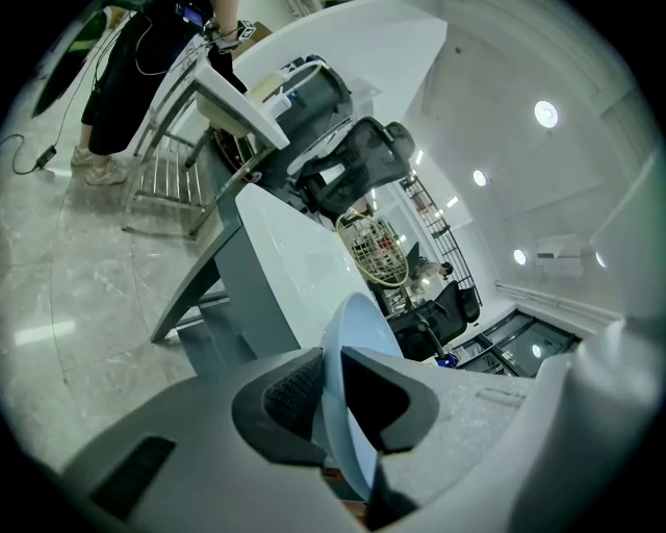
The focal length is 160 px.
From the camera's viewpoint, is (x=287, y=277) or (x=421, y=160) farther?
(x=421, y=160)

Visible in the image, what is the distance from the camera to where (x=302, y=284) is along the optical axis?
17.9cm

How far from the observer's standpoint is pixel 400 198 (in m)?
5.386

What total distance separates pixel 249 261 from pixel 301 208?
4.180 ft

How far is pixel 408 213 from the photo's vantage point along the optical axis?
5.393 metres

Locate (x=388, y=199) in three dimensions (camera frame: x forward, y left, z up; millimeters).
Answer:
(5570, -2196, 2697)

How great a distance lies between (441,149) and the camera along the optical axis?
4207 mm

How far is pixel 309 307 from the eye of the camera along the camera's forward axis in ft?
0.561

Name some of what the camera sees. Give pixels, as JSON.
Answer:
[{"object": "plate", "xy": [362, 322]}]

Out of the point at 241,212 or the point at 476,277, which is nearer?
the point at 241,212

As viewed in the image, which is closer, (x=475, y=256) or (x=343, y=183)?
(x=343, y=183)

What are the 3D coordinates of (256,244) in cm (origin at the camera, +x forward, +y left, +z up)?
(16.4, 8.3, 2.8)

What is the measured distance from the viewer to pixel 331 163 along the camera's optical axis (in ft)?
3.166

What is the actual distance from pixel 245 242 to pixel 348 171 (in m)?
1.014

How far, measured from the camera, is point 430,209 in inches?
210.20

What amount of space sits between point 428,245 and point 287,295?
6364 mm

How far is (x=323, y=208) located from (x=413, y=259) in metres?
1.032

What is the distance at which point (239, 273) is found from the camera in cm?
17.8
